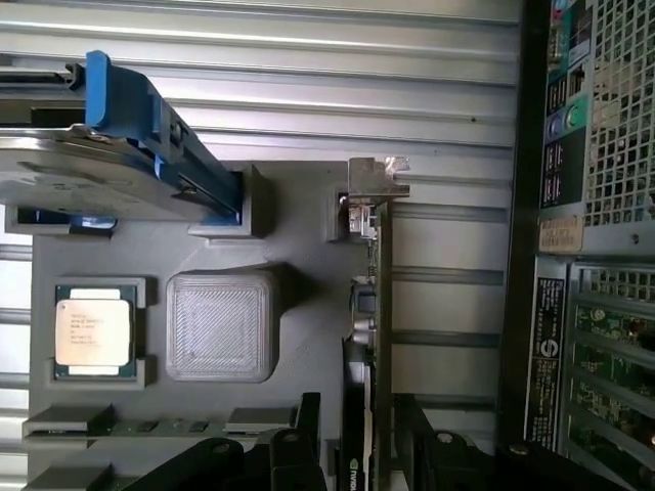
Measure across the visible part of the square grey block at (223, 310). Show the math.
Actual size ≈ 2.9 cm
Edges: (223, 270), (223, 382)
Size in pixels = 382 − 270 = 112 px
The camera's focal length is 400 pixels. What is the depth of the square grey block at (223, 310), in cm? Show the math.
Depth = focal length × actual size ÷ size in pixels = 400 × 2.9 ÷ 112 = 10.4 cm
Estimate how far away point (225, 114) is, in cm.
25.3
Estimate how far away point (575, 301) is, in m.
0.227
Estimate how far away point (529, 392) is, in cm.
23.2
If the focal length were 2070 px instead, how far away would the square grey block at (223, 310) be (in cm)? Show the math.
Depth = focal length × actual size ÷ size in pixels = 2070 × 2.9 ÷ 112 = 53.6 cm
